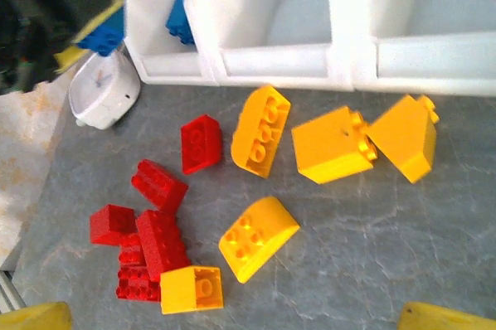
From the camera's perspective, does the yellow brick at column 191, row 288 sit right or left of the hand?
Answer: left
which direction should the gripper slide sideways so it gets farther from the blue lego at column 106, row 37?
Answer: right
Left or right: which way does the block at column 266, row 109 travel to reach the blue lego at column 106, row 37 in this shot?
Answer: left
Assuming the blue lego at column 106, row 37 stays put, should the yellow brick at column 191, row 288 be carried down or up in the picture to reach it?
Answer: up
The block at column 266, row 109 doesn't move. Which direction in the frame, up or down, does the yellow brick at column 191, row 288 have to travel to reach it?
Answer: up
